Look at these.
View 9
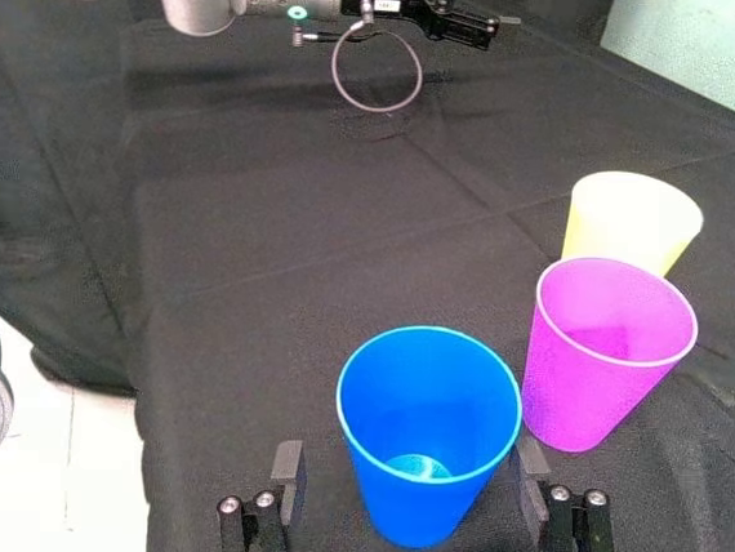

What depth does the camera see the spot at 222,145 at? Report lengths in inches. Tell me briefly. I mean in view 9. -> About 18.6 in.
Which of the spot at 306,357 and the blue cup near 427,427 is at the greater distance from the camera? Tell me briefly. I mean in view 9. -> the spot at 306,357
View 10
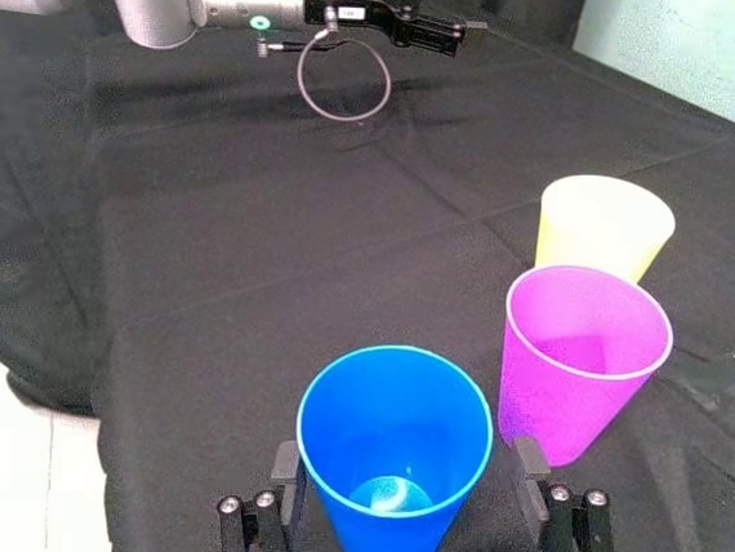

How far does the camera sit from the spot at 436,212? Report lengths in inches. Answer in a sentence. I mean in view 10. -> I'd estimate 15.7 in.
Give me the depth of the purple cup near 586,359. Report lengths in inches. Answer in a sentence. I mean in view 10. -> It's 9.7 in away.
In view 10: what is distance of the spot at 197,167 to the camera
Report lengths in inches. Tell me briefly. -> Estimated at 17.7 in.
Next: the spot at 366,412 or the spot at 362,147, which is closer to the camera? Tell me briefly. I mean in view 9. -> Looks like the spot at 366,412.
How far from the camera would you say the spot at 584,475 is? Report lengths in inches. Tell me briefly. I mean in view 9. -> Approximately 9.4 in.
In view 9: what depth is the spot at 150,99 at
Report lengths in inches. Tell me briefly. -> 21.3 in, roughly.
